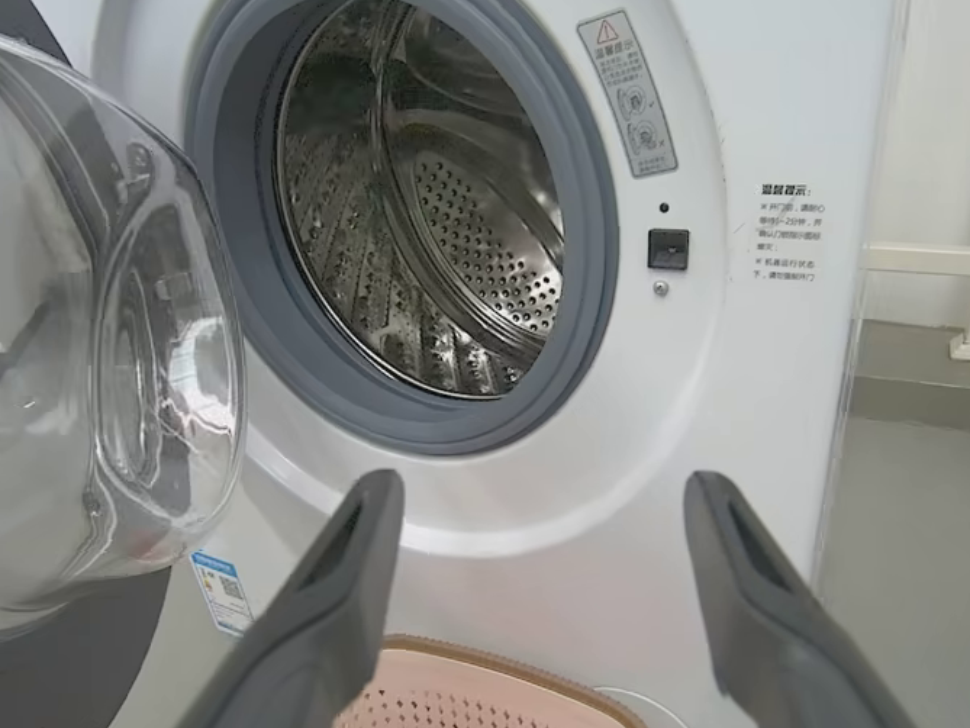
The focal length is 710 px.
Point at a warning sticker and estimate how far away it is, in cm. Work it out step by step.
Pixel: (609, 38)
Opposite edges: (601, 17), (660, 173)
Size in pixels = √((660 - 601)² + (173 - 17)²) = 167 px
Real size ≈ 8.1 cm
Distance = focal length × real size / size in pixels = 710 × 8.1 / 167 = 34.4 cm
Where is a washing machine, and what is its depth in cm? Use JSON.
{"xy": [409, 212], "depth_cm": 77.0}
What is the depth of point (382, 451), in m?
0.543
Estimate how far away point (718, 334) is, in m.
0.372
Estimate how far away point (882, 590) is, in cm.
73.3
